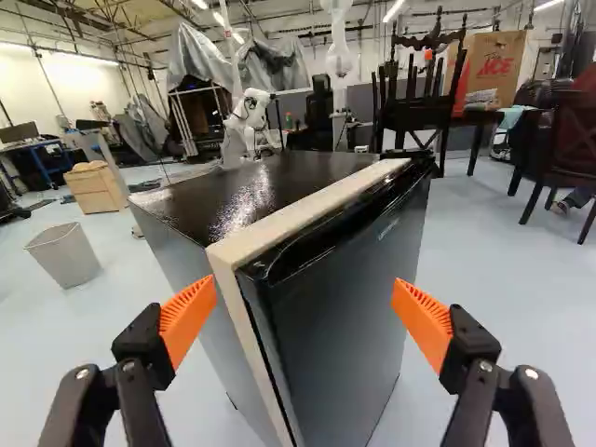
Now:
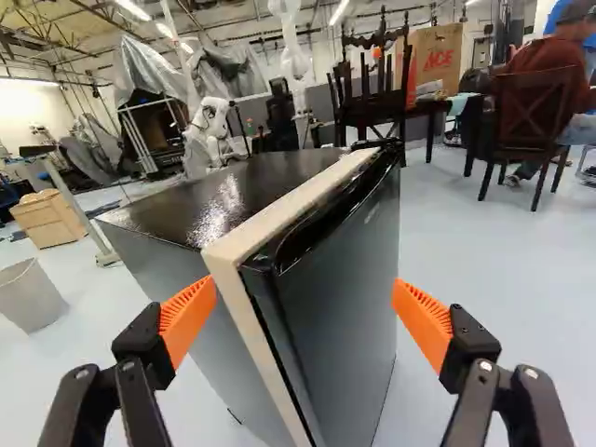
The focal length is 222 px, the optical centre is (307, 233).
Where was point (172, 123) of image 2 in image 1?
[215, 111]
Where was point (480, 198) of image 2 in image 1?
[521, 222]
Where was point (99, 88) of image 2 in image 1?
[154, 70]
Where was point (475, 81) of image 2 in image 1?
[534, 94]
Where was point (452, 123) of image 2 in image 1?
[502, 136]
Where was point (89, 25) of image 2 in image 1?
[152, 10]
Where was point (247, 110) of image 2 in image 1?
[287, 104]
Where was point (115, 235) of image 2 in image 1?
[141, 217]
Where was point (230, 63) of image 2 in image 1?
[277, 56]
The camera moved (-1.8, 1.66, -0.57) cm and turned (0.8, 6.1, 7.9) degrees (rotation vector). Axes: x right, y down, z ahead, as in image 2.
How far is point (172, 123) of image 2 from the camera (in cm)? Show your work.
Same point in image 1: (215, 111)
Lens distortion: small
Corrected for the turn = (215, 111) rotated by (-0.8, -6.1, -7.9) degrees = (170, 124)
Parallax in x = 170 - 172 = -2 px, too small to triangulate
Depth ≈ 482.1 cm
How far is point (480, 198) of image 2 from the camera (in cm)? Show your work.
Same point in image 1: (521, 222)
Lens distortion: small
Corrected for the turn = (521, 222) rotated by (-0.8, -6.1, -7.9) degrees = (476, 201)
Parallax in x = 476 - 480 = -4 px, too small to triangulate
Depth ≈ 188.8 cm
